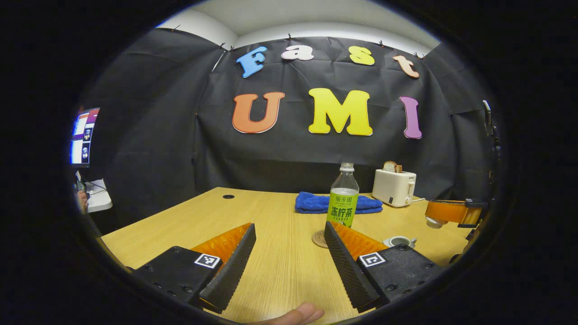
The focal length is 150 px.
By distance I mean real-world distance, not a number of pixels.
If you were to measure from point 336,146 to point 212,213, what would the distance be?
0.59 metres

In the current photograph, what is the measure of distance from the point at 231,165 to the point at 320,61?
880 millimetres

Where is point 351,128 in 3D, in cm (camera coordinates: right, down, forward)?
(30.4, -19.9, 63.4)

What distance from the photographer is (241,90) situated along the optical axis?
72.3cm

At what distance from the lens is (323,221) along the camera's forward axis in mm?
369

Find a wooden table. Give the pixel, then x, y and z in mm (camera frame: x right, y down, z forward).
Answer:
(280, 253), at (-16, 195, 232)

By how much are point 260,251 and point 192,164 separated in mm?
708

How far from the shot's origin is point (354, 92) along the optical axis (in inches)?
24.62

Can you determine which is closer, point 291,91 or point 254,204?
point 254,204

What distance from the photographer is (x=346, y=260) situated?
74 millimetres

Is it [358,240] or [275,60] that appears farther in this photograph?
[275,60]

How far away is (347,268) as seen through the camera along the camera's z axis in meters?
0.07

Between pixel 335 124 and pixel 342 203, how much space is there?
50.9 cm

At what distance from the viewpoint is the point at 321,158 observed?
64.5cm

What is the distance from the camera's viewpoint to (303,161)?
0.65m

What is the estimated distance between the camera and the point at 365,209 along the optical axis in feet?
1.38

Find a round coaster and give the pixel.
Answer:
(320, 239)

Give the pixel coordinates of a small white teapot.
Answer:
(399, 241)

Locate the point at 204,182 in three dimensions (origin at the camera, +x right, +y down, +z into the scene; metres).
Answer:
(-0.485, 0.116, 0.733)

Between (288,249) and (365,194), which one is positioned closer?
(288,249)

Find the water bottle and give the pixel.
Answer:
[344, 194]
